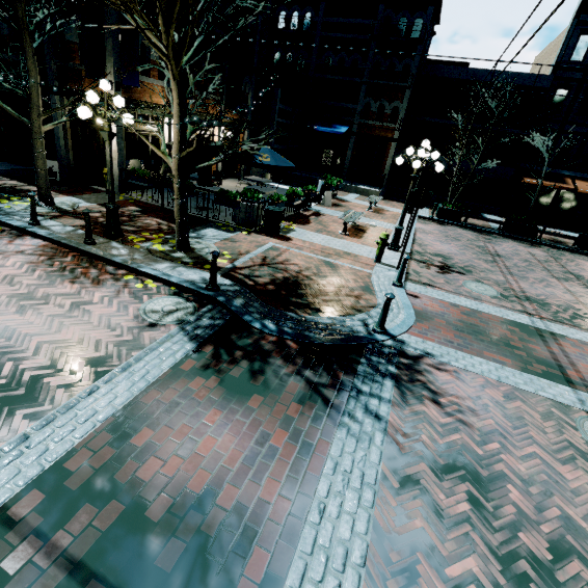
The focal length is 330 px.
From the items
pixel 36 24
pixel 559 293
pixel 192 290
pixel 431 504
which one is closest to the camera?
pixel 431 504

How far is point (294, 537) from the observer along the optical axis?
10.6 feet

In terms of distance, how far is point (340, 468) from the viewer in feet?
13.0

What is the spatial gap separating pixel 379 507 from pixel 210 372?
2.75m

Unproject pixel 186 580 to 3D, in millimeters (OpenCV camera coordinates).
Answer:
(-882, 2324, 2779)

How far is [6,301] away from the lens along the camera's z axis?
562 cm

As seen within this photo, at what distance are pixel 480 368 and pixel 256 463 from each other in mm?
4682

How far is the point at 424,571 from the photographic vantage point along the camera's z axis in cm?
319

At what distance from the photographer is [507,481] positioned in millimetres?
4248

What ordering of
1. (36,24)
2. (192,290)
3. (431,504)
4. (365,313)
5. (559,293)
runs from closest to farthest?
1. (431,504)
2. (192,290)
3. (365,313)
4. (36,24)
5. (559,293)

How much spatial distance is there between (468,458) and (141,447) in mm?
4007

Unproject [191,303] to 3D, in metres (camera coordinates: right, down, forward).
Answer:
(-2.06, 0.18, 6.61)

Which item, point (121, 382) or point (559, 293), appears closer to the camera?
point (121, 382)

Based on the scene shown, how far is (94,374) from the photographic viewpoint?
4.53m

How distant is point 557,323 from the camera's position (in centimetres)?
892

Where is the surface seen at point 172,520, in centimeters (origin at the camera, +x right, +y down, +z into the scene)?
(-113, 210, 314)

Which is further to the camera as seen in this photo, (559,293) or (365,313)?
(559,293)

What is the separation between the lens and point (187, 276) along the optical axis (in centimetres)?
735

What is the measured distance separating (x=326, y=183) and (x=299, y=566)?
1699 cm

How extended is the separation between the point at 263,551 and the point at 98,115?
8.69m

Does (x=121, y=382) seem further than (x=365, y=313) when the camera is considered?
No

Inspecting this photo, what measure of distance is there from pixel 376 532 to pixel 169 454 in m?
2.28

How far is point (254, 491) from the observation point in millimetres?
3523
